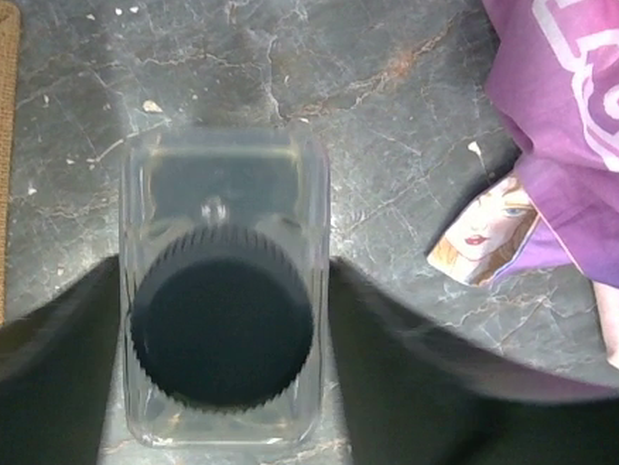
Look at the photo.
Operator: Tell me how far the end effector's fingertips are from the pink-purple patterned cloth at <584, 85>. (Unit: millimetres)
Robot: 160
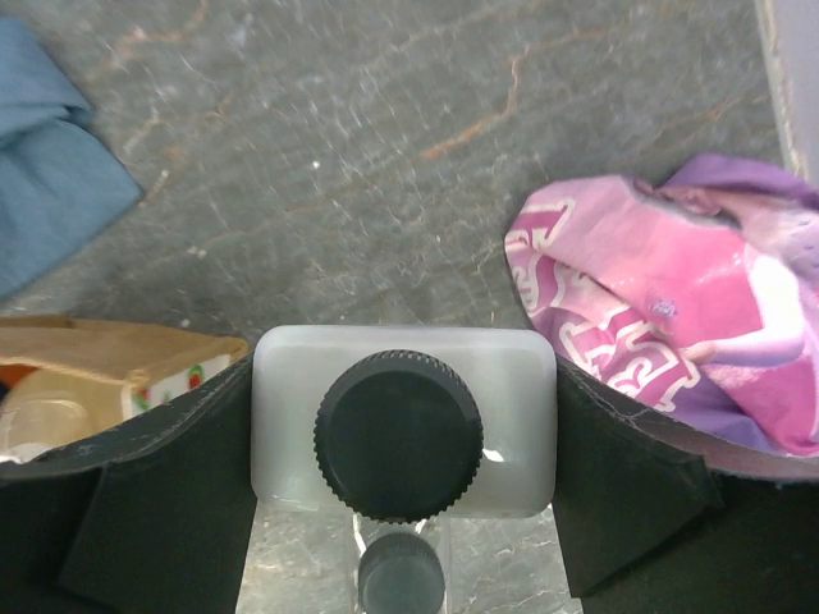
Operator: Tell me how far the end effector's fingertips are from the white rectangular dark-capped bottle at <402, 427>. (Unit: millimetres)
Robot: 47
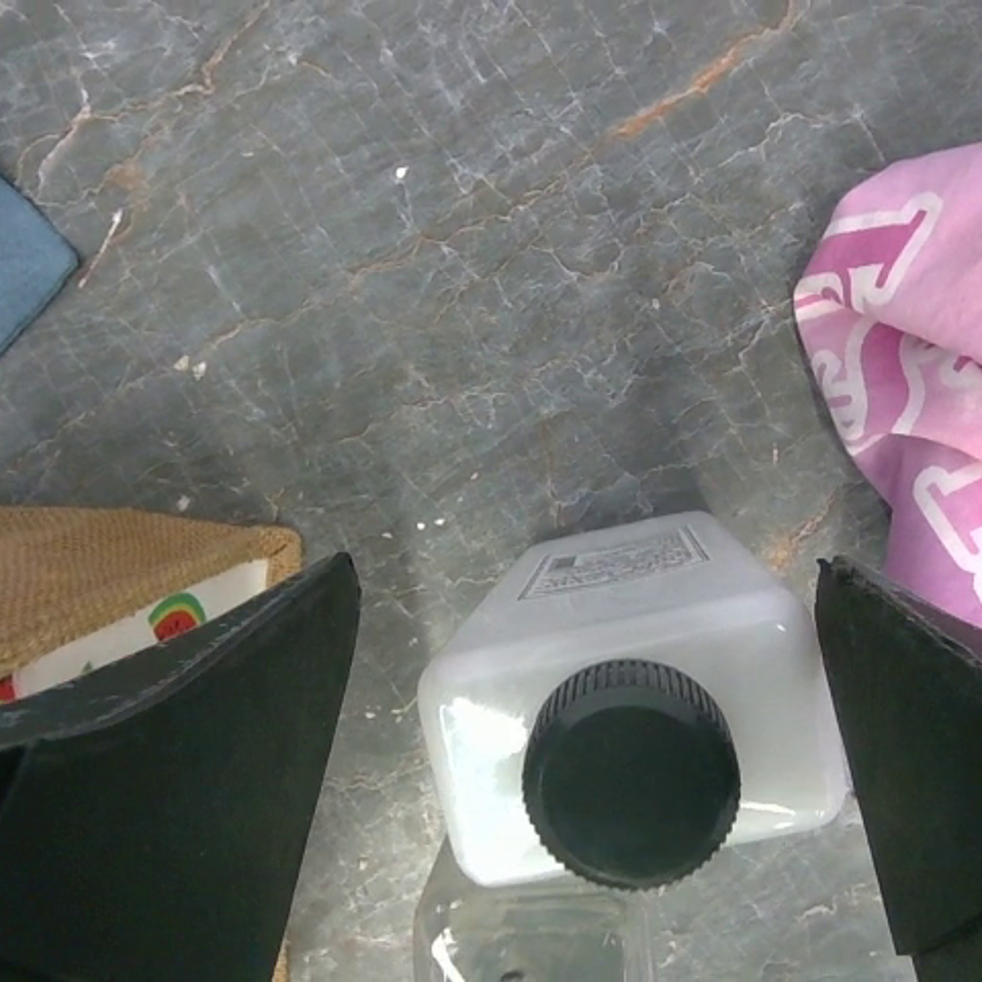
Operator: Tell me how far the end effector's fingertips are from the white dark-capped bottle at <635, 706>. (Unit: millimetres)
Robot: 32
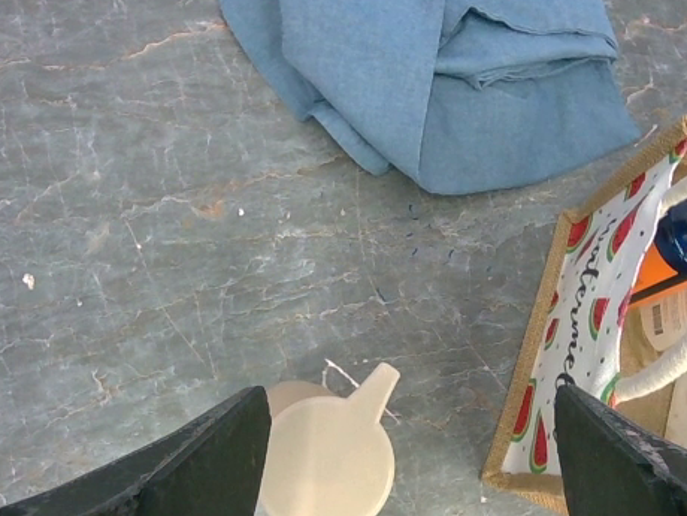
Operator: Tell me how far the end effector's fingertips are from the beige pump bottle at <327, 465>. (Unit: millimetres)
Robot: 64
